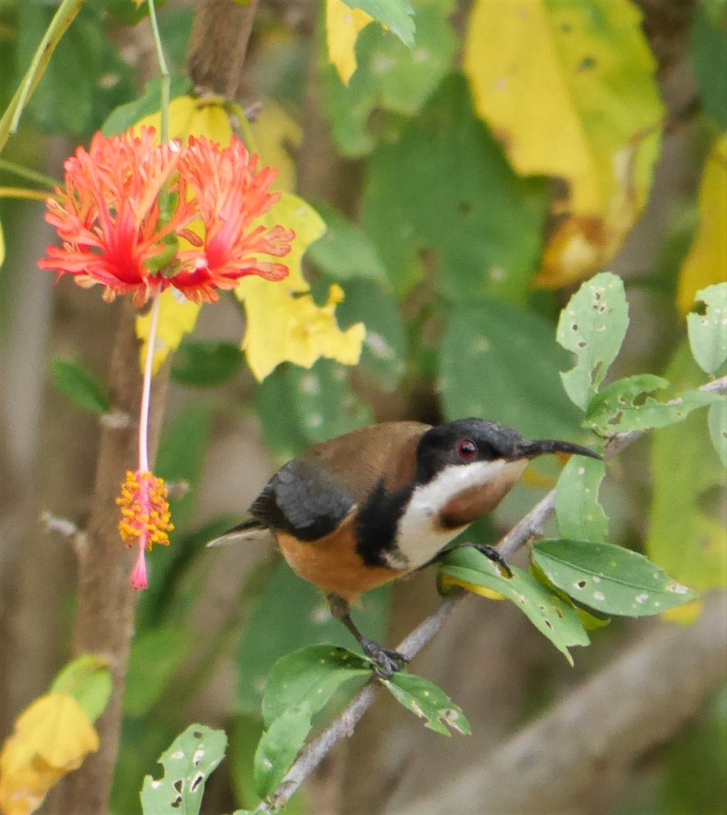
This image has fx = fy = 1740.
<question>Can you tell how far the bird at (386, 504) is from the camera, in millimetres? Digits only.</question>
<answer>498</answer>
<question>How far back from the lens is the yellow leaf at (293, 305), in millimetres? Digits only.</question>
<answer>425</answer>
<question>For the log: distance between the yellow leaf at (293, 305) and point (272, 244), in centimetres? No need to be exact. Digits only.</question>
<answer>6</answer>
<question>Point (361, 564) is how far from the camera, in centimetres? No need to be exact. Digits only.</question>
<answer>51</answer>
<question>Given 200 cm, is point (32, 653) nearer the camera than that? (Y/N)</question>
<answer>Y</answer>
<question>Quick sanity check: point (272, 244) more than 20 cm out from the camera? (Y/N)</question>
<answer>Y</answer>
